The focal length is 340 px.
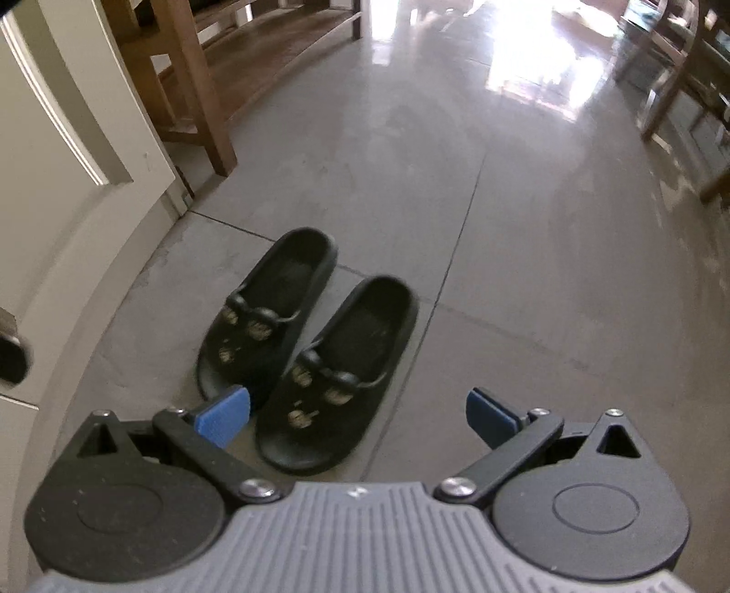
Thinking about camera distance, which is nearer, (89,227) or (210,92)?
(89,227)

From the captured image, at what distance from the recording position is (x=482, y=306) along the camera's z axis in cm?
44.4

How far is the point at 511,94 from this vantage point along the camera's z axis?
0.659 m

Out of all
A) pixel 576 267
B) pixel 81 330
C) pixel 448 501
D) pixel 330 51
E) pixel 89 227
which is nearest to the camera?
pixel 448 501

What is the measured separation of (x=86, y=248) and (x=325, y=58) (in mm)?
727

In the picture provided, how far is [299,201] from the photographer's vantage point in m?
0.502

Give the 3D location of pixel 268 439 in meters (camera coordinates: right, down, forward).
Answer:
(-0.097, 0.143, 0.336)

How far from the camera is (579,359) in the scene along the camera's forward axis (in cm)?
41.4

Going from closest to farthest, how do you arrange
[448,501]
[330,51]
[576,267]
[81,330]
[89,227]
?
1. [448,501]
2. [89,227]
3. [81,330]
4. [576,267]
5. [330,51]

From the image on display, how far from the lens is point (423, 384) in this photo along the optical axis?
1.325ft

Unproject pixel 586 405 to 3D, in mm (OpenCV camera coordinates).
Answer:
(322, 143, 389)

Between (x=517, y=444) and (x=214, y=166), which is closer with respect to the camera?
(x=517, y=444)

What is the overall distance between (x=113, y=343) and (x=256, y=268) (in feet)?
0.852

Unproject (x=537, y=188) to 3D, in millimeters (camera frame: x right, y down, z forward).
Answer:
(325, -213, 533)

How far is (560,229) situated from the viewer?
0.500m

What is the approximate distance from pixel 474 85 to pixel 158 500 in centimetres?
89.7

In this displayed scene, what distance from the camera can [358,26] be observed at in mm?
715

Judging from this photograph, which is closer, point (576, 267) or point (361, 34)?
point (576, 267)

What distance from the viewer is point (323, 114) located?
0.591 m

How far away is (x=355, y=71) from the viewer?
664 mm

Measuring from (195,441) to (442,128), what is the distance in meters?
0.668

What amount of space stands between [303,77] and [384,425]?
74.1 cm

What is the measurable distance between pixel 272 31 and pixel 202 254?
24.87 inches
